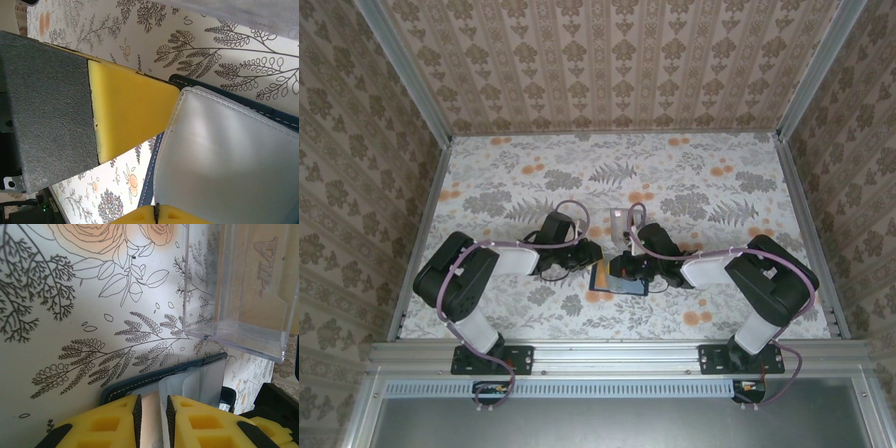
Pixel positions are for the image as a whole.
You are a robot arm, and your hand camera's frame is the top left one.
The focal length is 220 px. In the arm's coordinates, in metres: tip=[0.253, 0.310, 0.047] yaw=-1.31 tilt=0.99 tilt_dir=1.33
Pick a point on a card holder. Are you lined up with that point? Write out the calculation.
Card holder: at (241, 167)
Spot straight below the gripper: (202, 201)
Offset right in the image ≈ 0.022 m
Offset up in the image ≈ 0.021 m
Image right, in the arm's axes = (cos(yaw), sin(yaw)) = (cos(-1.31), sin(-1.31)) = (0.258, -0.966)
Image up, in the arm's axes = (-sin(yaw), cos(yaw)) = (0.966, 0.258)
Move = offset right * image right + offset up * image up = 0.022 * (0.258, -0.966) + 0.021 * (0.966, 0.258) = (0.026, -0.016) m
Target = tip + move = (0.253, 0.310) + (0.026, -0.016) = (0.279, 0.294) m
Length of the move = sqrt(0.026^2 + (-0.016)^2) = 0.031 m
Lined up (within 0.02 m)? 0.031 >= 0.02, so no
